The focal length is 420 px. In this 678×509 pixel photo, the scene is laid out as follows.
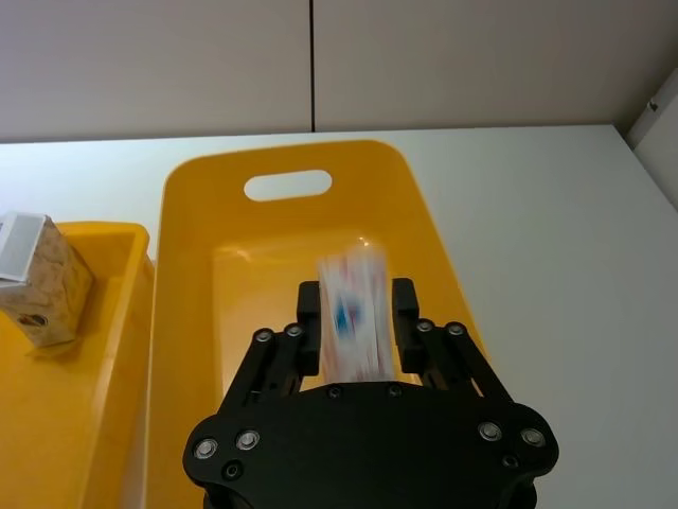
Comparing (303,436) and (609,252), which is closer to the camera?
(303,436)

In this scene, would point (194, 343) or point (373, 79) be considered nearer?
point (194, 343)

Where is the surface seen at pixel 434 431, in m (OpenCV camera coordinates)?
(0.025, 0.046, 0.108)

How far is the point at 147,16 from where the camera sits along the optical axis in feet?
1.359

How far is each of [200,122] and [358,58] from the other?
0.700 feet

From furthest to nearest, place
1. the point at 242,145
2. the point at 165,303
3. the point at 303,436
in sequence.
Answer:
the point at 242,145
the point at 165,303
the point at 303,436

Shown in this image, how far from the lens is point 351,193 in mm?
415

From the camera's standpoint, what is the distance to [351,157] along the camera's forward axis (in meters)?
0.377

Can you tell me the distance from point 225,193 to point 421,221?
17.8 centimetres

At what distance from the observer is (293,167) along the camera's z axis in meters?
0.372

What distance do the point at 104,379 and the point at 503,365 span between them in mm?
329

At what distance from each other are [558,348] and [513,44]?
334mm

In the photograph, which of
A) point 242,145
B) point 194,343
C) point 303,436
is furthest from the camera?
point 242,145

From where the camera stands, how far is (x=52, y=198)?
0.458m

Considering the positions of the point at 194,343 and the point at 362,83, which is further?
the point at 362,83

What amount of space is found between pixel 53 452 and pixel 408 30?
0.506 m

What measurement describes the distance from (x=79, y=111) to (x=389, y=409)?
0.550m

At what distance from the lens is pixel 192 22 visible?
16.63 inches

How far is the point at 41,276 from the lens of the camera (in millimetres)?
302

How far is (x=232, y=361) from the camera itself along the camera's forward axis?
0.365 meters

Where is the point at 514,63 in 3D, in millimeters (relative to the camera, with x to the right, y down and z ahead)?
(204, -223, 484)

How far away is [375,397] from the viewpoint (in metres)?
0.118

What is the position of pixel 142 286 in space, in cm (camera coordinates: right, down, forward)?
(-16.4, 2.8, 34.4)
